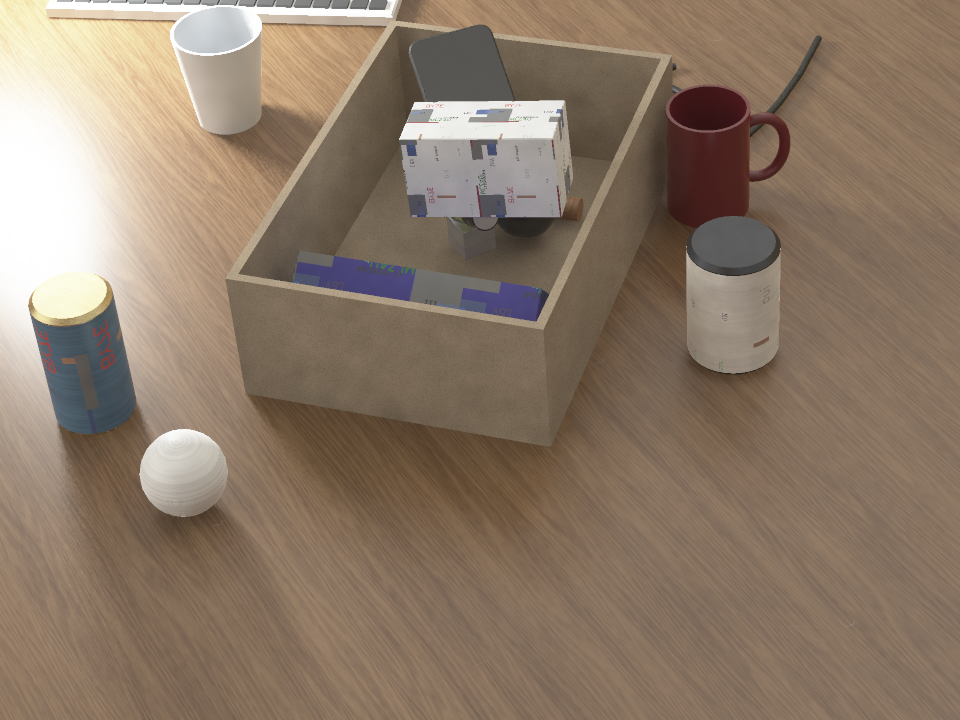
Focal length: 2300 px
### width check, the can at column 83, row 352 vs 0.028 m: is it wider
yes

### Would you mind estimating how wide the ball at column 183, row 473 is in metres?
Side to side, the width of the ball at column 183, row 473 is about 0.06 m.

### How far does the can at column 83, row 352 extend at its longest in metres?
From one end to the other, the can at column 83, row 352 is roughly 0.13 m.

